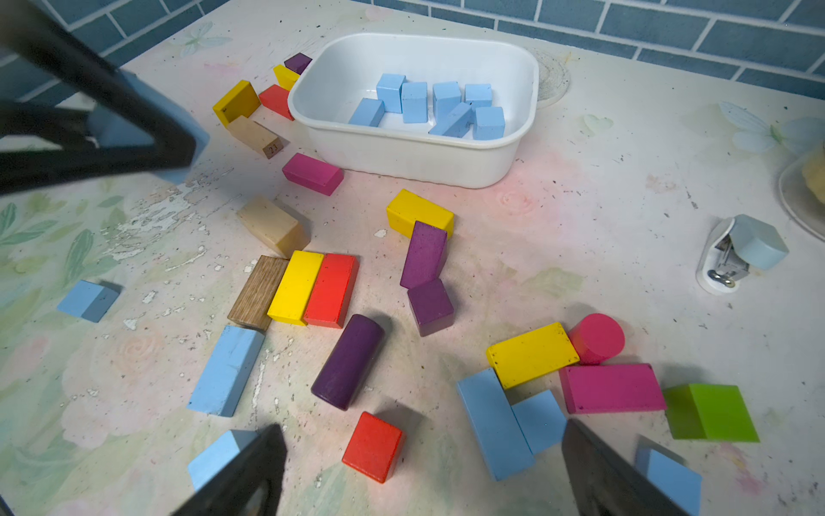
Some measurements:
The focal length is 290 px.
> Give the depth of the yellow block near 539,351 relative to the camera.
About 8.4 inches from the camera.
> I'd like to know the width of the blue block near 505,450.
roughly 1.1 inches
> The length of the yellow block near 539,351 is what?
I'd put the yellow block near 539,351 at 2.4 inches.
> Estimate how far from the lens the white tub is.
Estimated at 11.1 inches.
